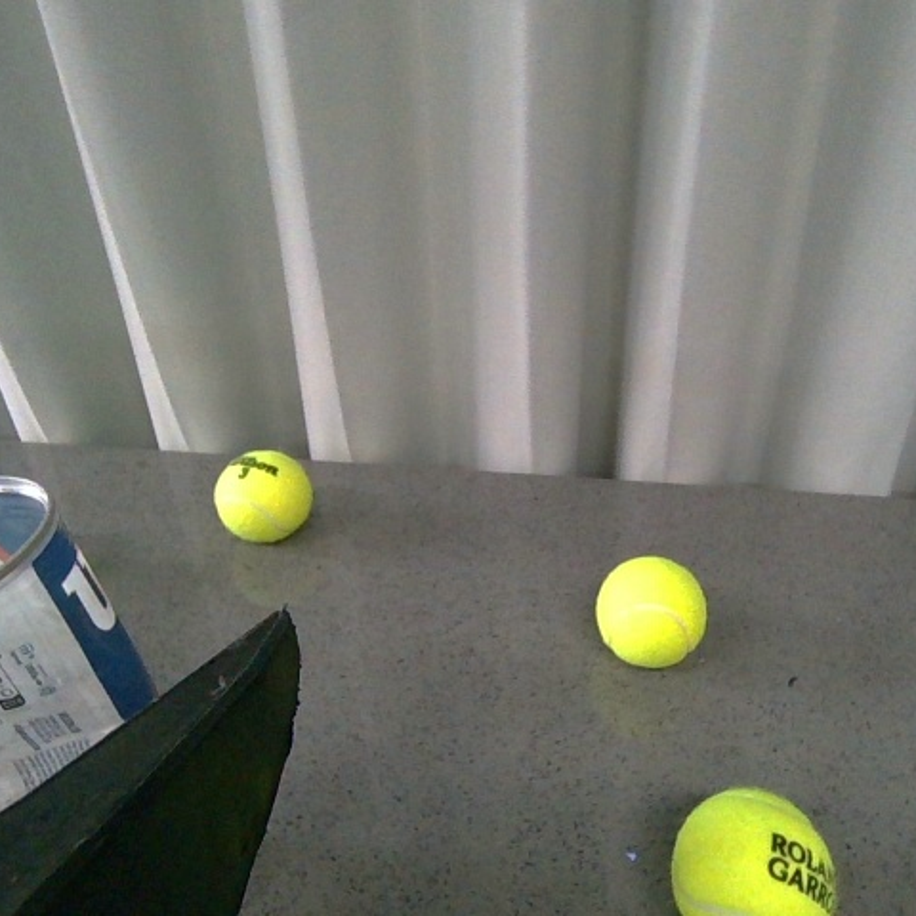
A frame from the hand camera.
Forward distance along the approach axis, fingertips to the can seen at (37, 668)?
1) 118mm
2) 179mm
1

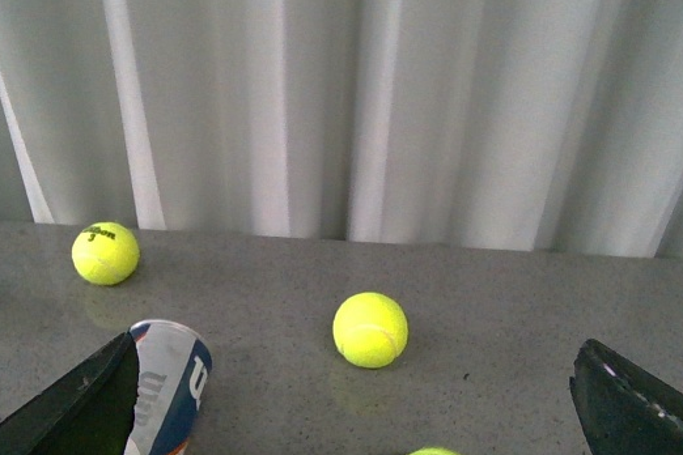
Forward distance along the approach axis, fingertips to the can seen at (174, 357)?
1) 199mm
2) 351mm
1

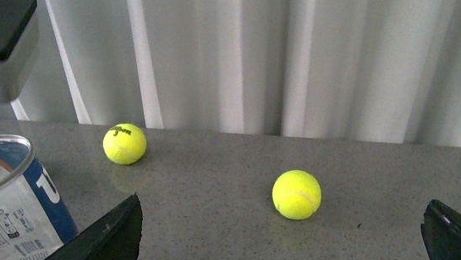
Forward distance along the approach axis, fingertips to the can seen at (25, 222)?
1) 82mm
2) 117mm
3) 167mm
2

